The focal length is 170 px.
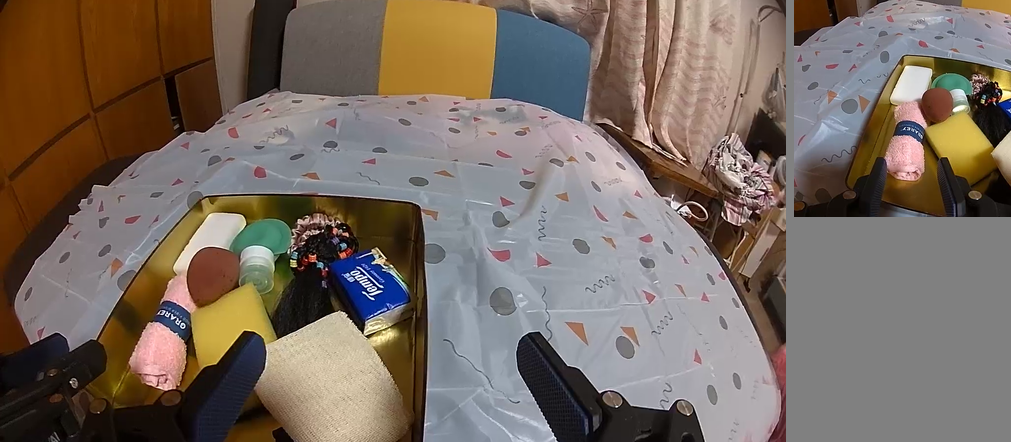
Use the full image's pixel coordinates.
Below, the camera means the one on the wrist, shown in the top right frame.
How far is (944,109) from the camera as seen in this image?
0.246 metres

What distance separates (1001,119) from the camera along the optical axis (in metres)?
0.241

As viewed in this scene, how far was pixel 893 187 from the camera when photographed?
0.216m

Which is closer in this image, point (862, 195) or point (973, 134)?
point (862, 195)

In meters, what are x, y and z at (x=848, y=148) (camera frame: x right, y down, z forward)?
(-0.087, 0.063, 0.262)

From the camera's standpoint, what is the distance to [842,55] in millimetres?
450

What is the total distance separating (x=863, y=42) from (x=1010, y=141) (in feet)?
1.559

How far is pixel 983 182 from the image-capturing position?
0.209 meters

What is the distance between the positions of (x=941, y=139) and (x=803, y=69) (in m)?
0.422

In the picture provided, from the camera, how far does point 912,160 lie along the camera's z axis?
8.06 inches

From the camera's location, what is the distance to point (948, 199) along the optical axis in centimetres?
7.7

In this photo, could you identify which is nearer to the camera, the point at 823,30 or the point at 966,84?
the point at 966,84

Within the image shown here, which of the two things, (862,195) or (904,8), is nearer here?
(862,195)

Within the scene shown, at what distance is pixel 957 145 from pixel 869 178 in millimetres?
160

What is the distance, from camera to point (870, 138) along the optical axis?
23.6 centimetres

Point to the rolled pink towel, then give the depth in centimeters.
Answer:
(905,144), 21.5 centimeters

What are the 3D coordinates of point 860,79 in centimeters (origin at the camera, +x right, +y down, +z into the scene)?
(-9.3, -6.6, 37.7)

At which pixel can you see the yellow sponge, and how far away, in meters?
(960, 142), 0.222 meters

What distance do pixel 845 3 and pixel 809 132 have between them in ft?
4.200

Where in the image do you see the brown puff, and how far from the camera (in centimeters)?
(938, 105), 24.6 centimeters
